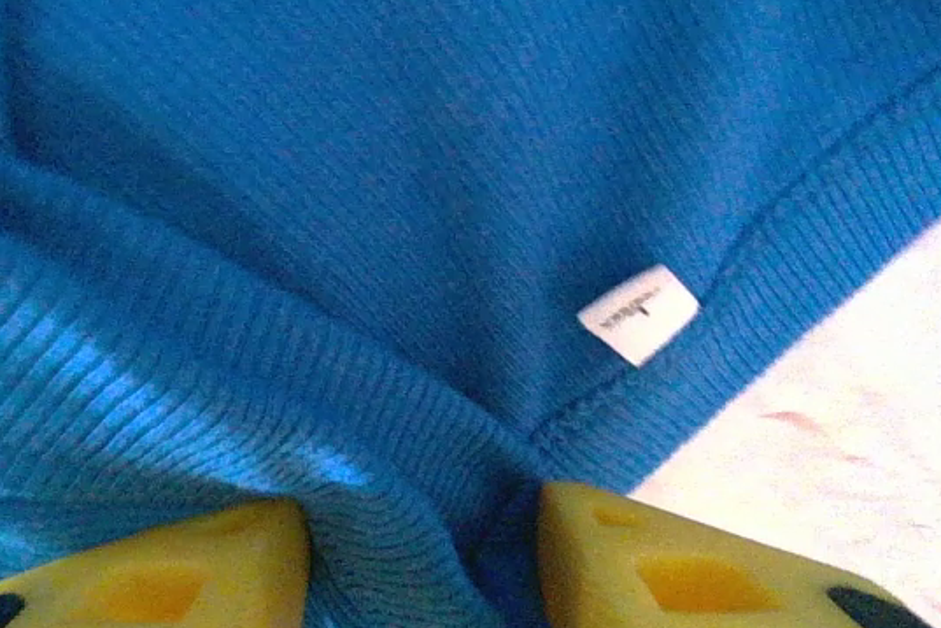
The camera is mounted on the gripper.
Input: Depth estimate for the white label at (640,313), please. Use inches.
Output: 4in
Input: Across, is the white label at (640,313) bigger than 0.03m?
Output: no
